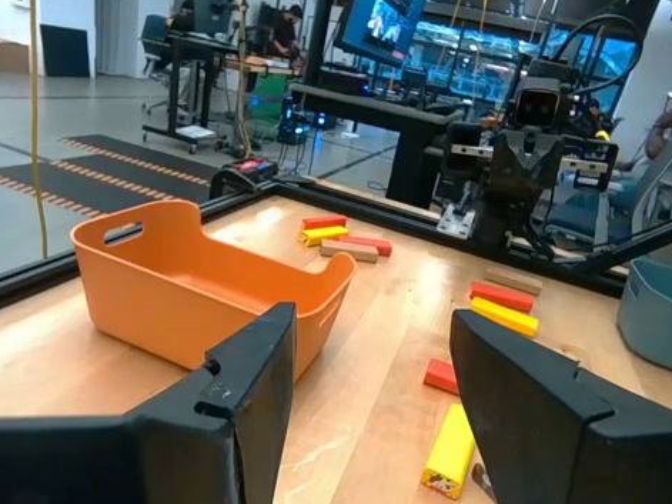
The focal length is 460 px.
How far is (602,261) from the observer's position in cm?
66.6

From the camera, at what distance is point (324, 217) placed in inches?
26.93

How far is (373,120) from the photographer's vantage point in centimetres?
129.1

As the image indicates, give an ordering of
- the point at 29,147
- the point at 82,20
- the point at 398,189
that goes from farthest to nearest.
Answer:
the point at 82,20, the point at 29,147, the point at 398,189

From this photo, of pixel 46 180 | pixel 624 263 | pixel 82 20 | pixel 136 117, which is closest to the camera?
pixel 624 263

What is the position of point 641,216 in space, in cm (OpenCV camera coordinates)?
(150.4, -17.5, 224.4)

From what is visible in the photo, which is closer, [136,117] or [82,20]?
[136,117]

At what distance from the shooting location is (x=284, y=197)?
80.0cm

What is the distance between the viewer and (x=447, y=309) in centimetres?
53.0

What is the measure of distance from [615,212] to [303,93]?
1870 millimetres

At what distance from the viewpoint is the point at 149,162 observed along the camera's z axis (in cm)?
370.6

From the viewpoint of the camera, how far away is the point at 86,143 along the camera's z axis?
384.9 cm

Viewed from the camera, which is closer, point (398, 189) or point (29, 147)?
point (398, 189)

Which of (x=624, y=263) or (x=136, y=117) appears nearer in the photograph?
(x=624, y=263)

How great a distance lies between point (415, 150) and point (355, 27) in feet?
1.207

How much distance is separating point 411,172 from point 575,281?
2.280ft

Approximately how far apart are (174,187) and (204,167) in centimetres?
65.2

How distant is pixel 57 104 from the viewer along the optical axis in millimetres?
4663

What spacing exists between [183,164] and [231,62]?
1.024m

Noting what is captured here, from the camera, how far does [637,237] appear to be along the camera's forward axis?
0.649 metres

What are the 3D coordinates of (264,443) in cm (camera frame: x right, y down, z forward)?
(-1.2, 3.3, 8.0)

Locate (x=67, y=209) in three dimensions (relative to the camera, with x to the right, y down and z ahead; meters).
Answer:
(-1.507, -0.240, 2.597)

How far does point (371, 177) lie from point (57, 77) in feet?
14.068
